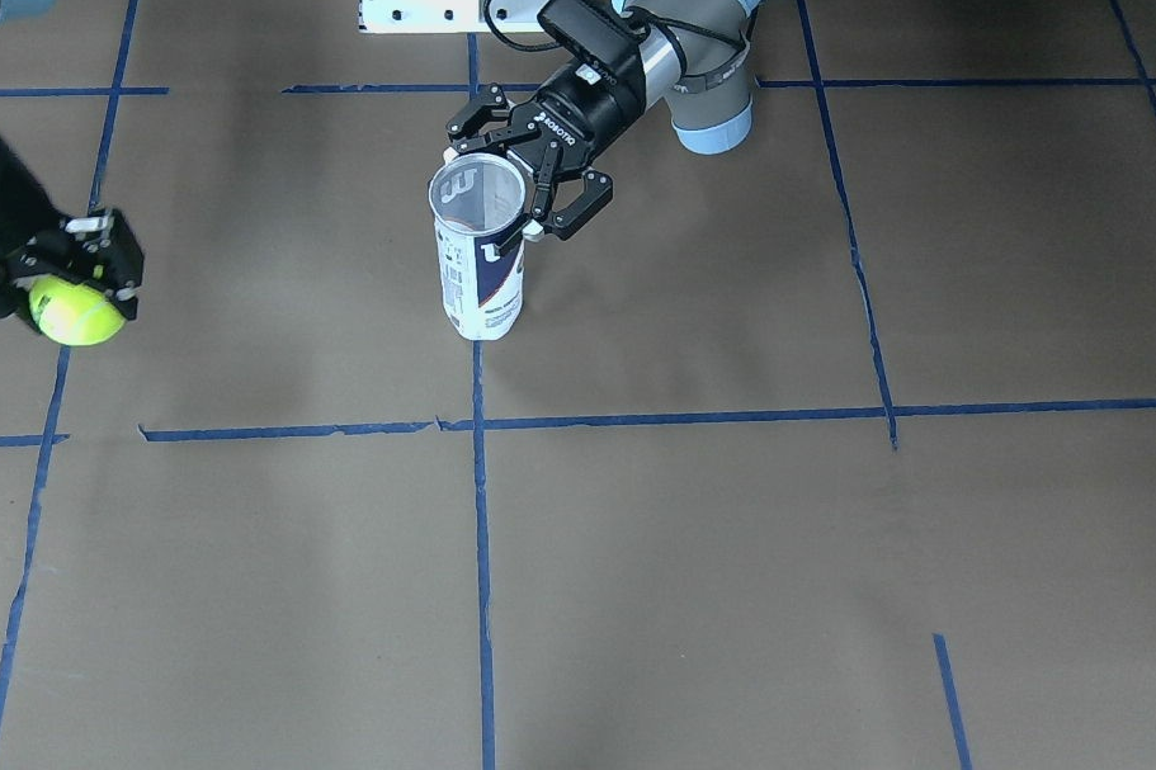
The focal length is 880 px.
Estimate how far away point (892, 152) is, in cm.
98.3
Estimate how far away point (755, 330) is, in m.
0.89
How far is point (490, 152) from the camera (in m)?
0.71
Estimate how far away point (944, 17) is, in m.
1.07
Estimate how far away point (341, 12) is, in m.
1.03
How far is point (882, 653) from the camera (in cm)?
76.0
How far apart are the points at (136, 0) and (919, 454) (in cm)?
99.0
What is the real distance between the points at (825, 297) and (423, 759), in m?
0.58
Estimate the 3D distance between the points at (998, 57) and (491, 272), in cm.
72.5
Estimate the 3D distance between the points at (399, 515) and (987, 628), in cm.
53.4
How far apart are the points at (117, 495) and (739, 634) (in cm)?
56.7
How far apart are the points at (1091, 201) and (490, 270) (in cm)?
69.8
